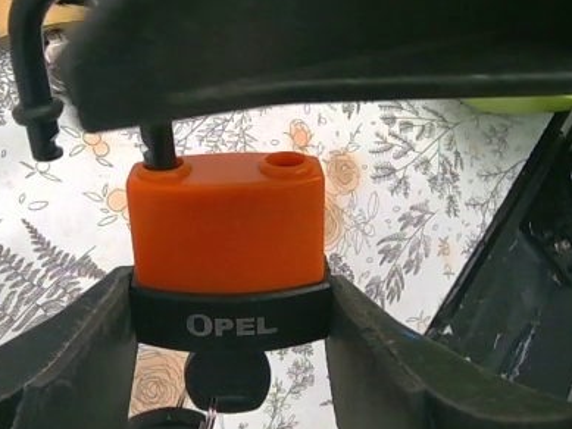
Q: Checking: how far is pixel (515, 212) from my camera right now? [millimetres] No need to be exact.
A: 477 millimetres
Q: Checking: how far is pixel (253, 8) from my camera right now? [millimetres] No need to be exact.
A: 71 millimetres
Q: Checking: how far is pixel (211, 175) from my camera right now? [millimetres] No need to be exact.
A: 119 millimetres
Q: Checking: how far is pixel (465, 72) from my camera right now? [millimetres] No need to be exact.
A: 81 millimetres
